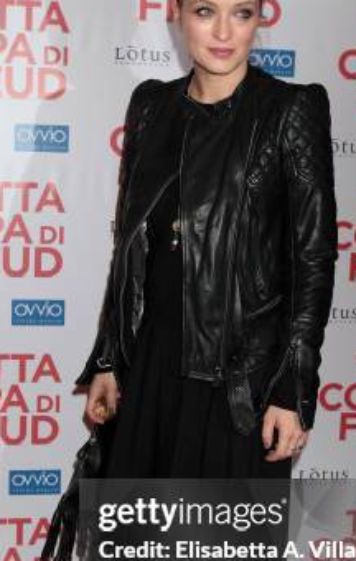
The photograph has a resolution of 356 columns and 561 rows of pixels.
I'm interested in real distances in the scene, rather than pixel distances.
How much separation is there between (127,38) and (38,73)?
23cm

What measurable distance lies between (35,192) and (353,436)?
40.5 inches

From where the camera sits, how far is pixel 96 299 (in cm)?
305

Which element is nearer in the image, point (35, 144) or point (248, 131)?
point (248, 131)

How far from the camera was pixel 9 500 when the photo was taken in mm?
3058

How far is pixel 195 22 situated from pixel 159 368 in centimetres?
63

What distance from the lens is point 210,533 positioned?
239 cm

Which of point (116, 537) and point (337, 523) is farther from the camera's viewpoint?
point (337, 523)

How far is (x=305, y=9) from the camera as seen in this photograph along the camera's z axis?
3.07 m

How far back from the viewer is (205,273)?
7.37 feet

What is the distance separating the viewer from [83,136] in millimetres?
3001

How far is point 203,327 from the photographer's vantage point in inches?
88.8

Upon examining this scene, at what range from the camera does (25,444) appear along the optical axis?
3053mm

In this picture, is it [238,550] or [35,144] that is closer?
[238,550]

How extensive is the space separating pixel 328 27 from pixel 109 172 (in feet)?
2.11

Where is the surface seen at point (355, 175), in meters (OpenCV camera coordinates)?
(0.44, -0.26, 3.14)

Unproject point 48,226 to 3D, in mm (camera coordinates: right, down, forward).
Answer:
(-311, -128, 3011)

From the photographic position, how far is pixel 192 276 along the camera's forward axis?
225cm

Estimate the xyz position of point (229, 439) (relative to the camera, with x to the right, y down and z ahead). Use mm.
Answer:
(95, 292, 2281)

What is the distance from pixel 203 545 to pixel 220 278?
53cm

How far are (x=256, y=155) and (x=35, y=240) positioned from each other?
0.90 metres
